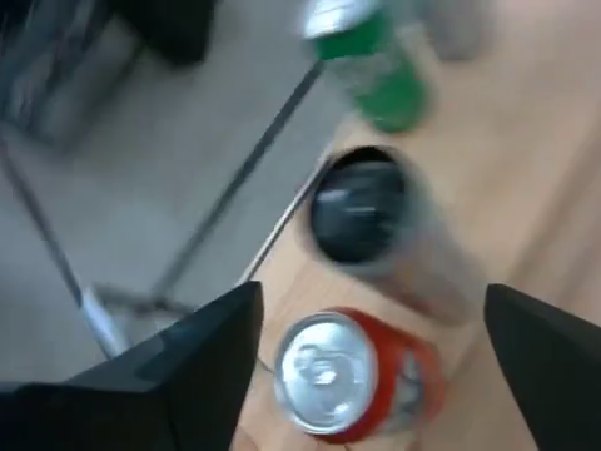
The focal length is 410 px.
Centering the tool tip on the green can located at (x=349, y=31) calls for a sideways translation of 3 mm to the left.
The side-to-side move that centers the gripper on the tall dark-topped can located at (x=380, y=236) is 6 mm to the right.
Depth-wise, along the approach, the red can located at (x=361, y=381) lies in front of the fingers by 47 mm.
The up/down offset of the red can located at (x=361, y=381) from the tool axis, in the tool frame, is 68 mm down.
For the fingers to point right at the green can located at (x=349, y=31), the wrist-cam view says move up.
